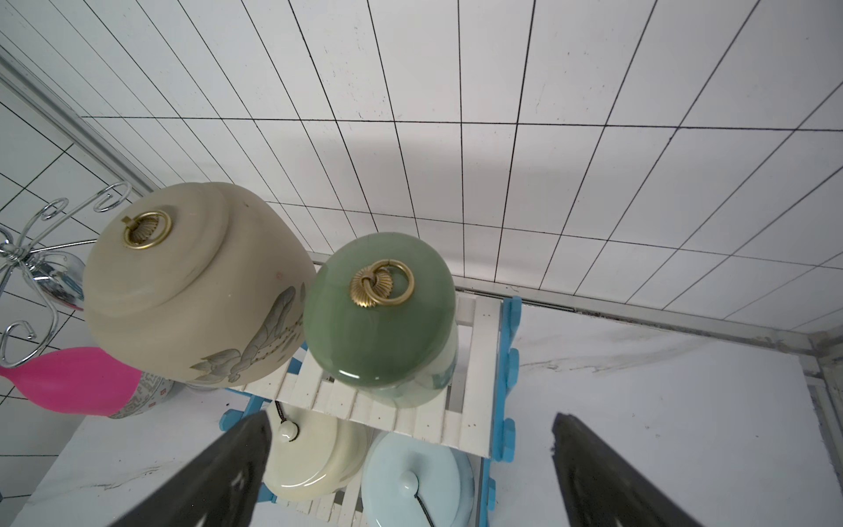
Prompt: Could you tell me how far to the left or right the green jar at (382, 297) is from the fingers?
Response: 1.4cm left

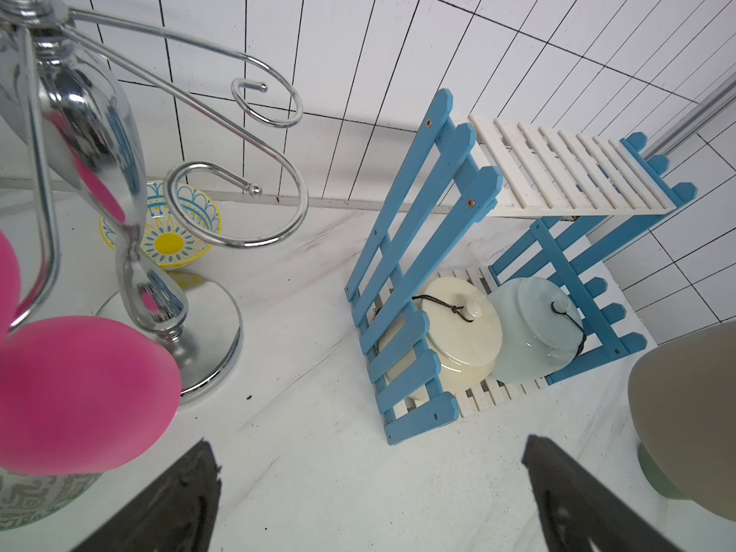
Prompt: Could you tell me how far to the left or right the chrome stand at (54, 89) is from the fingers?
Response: 13.0cm left

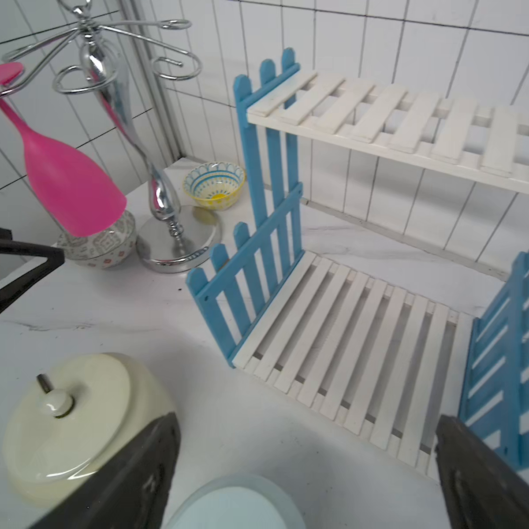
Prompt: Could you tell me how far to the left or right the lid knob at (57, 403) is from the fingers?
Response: 20.8cm left

